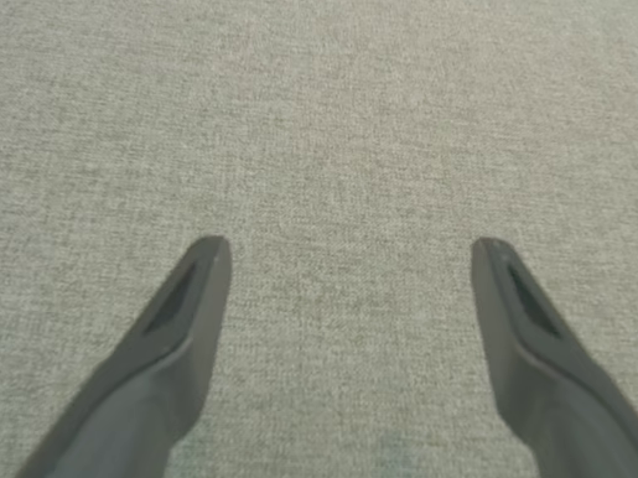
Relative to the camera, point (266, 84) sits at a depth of 211 millimeters.
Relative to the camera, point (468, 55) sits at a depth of 245 millimeters.
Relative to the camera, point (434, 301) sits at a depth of 166 millimeters.
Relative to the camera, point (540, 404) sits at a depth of 77 millimeters.
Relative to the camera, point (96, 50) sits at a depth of 209 millimeters.
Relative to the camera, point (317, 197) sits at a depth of 182 millimeters.
